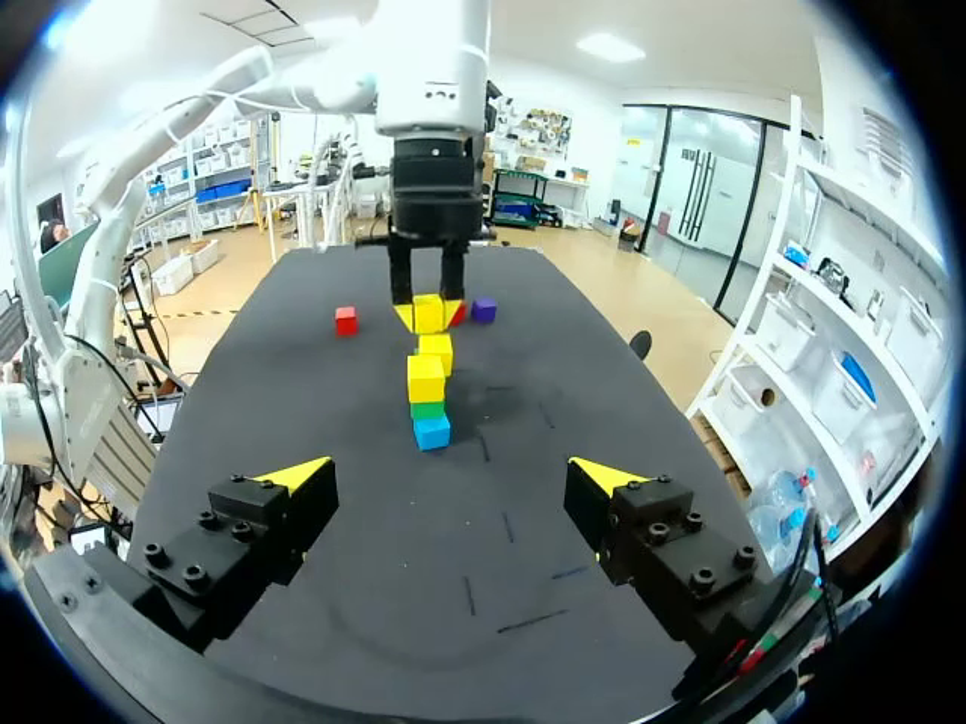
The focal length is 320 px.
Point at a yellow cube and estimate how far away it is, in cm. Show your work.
Position in the image: (424, 368)
Endpoints: (426, 356), (426, 401)
Size in pixels = 401 − 356 = 45 px
True size ≈ 4.0 cm
Depth = focal length × true size ÷ size in pixels = 320 × 4.0 ÷ 45 = 28.4 cm
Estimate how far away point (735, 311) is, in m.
2.487
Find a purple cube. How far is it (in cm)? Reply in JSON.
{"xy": [485, 308], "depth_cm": 49.5}
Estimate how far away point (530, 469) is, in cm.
29.9
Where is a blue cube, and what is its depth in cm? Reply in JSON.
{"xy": [430, 430], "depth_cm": 29.2}
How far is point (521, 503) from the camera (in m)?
0.268
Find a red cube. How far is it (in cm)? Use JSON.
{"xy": [347, 323], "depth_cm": 44.1}
